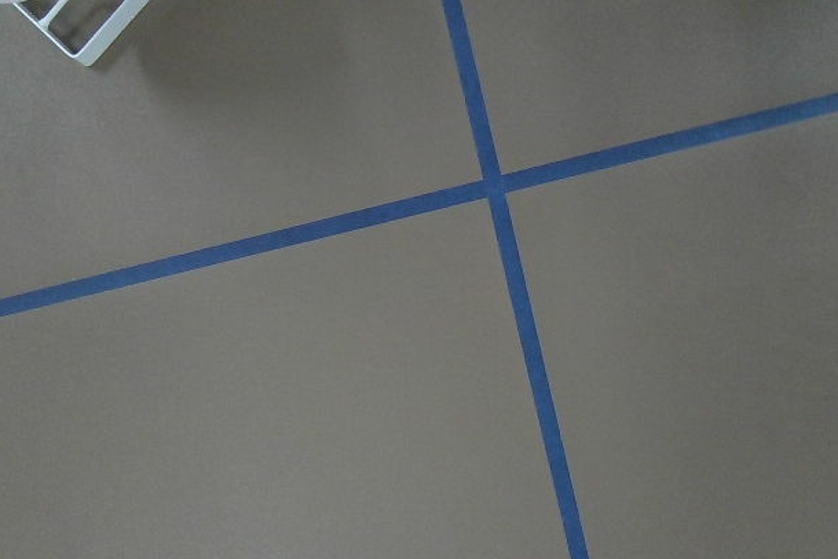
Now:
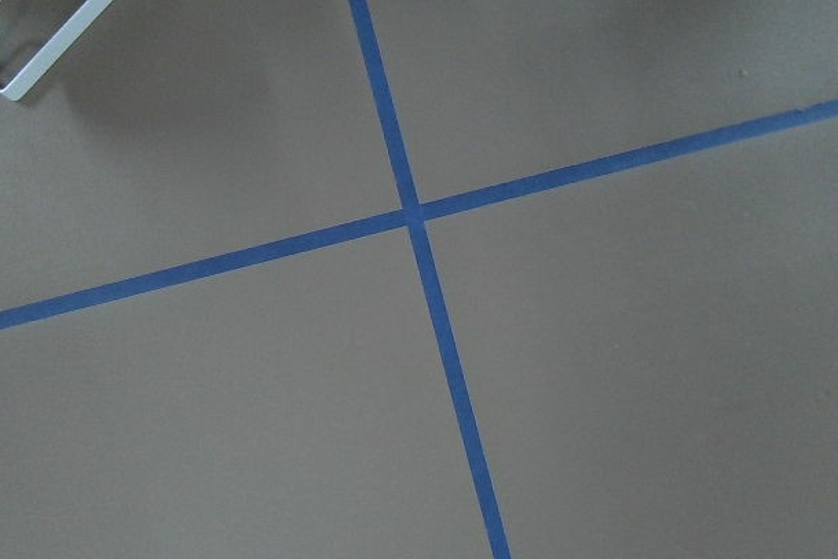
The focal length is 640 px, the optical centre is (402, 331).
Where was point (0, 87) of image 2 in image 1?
[74, 52]
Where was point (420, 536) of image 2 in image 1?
[492, 520]
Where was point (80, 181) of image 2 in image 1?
[153, 148]
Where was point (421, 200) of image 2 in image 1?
[503, 170]
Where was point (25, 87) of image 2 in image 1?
[98, 51]
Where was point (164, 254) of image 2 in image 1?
[236, 224]
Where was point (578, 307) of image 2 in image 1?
[669, 287]
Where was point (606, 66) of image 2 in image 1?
[710, 24]
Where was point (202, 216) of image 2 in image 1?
[275, 186]
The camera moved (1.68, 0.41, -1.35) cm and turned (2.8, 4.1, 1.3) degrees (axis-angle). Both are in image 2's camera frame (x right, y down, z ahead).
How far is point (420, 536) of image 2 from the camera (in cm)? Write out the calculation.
In image 1: (492, 520)
Lens distortion: small
Corrected for the turn = (492, 520) rotated by (-2.8, -4.1, -1.3) degrees = (451, 551)
Disparity in x = 451 − 420 = 31 px
Pixels from centre = 451 − 402 = 49 px
Depth = (focal length × move right − pixels from centre × move ahead) ÷ disparity = (640 × 1.68 − 49 × (-1.35)) ÷ 31 = (1075.2 − (-66.15)) ÷ 31 = 1141.35 ÷ 31 = 36.8 cm
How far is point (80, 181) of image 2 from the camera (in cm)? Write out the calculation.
In image 1: (153, 148)
Lens distortion: small
Corrected for the turn = (153, 148) rotated by (-2.8, -4.1, -1.3) degrees = (98, 183)
Disparity in x = 98 − 80 = 18 px
Pixels from centre = 98 − 402 = -304 px
Depth = (focal length × move right − pixels from centre × move ahead) ÷ disparity = (640 × 1.68 − (-304) × (-1.35)) ÷ 18 = (1075.2 − 410.4) ÷ 18 = 664.8 ÷ 18 = 36.9 cm
